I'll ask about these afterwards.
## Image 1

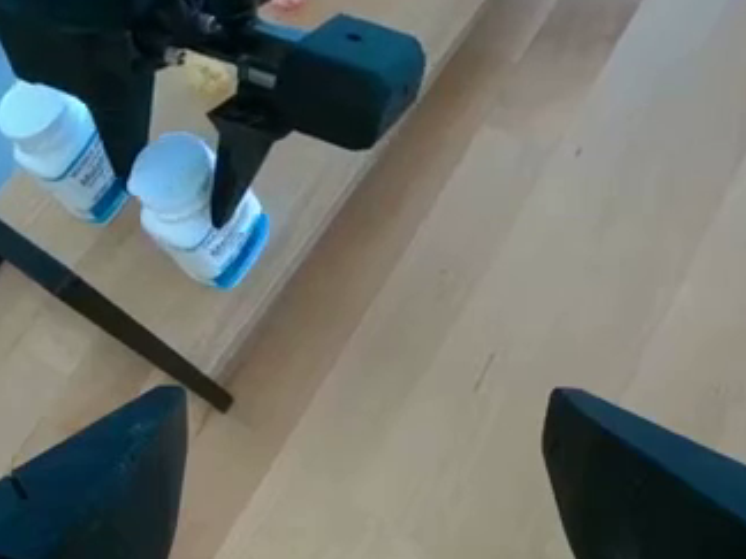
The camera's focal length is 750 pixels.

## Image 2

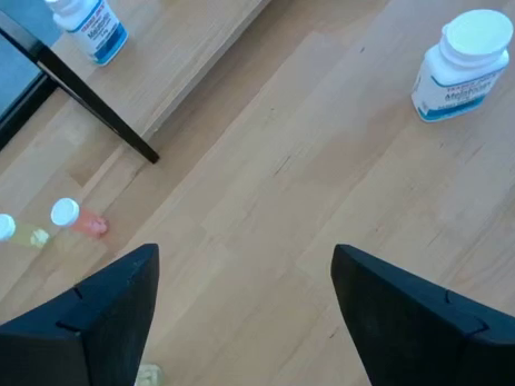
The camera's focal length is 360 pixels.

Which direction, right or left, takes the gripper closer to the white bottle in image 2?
right
